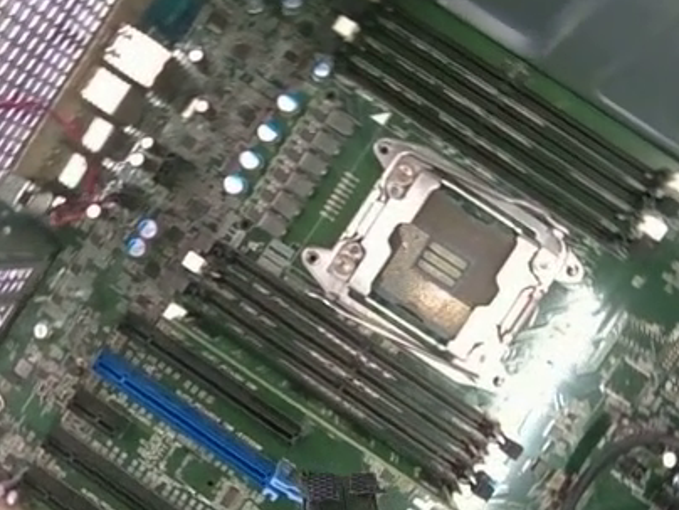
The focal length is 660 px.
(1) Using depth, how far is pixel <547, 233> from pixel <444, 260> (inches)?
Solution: About 1.7 inches.
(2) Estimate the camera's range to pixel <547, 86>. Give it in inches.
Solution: 11.2 inches from the camera.
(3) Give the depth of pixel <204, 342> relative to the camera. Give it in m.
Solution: Depth: 0.284 meters.
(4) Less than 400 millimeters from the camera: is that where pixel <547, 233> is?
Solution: yes
